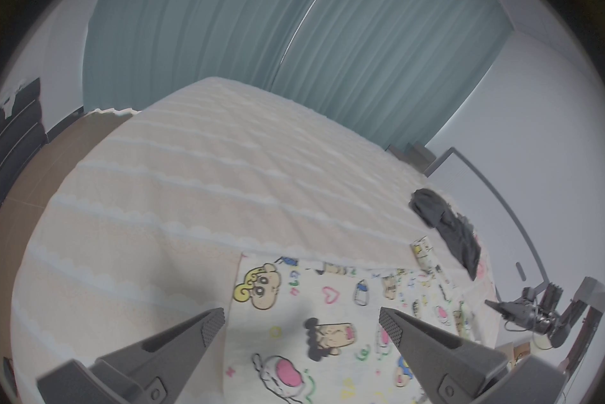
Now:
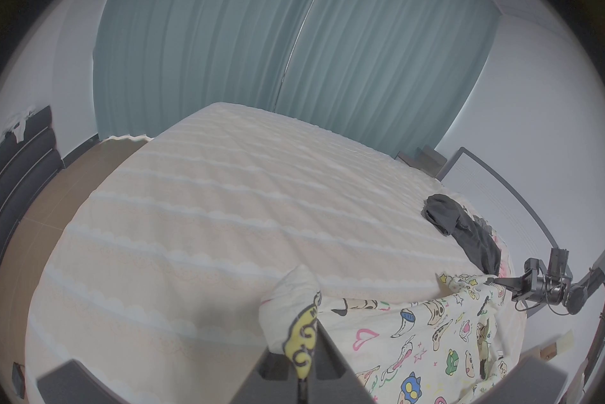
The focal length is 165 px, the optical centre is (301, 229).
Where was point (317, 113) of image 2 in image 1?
[311, 99]
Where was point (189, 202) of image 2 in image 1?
[185, 173]
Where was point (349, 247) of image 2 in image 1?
[344, 228]
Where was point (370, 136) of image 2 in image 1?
[363, 126]
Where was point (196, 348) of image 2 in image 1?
hidden
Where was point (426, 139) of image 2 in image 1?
[418, 136]
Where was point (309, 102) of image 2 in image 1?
[306, 86]
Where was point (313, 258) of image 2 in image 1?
[311, 236]
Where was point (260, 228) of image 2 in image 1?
[260, 204]
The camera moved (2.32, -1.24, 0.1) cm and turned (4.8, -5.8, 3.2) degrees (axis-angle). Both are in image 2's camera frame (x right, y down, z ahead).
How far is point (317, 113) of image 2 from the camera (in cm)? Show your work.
In image 1: (311, 99)
Lens distortion: too large to triangulate
Estimated depth ≈ 111.0 cm
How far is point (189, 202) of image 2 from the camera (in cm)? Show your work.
In image 1: (185, 173)
Lens distortion: too large to triangulate
Estimated depth ≈ 22.4 cm
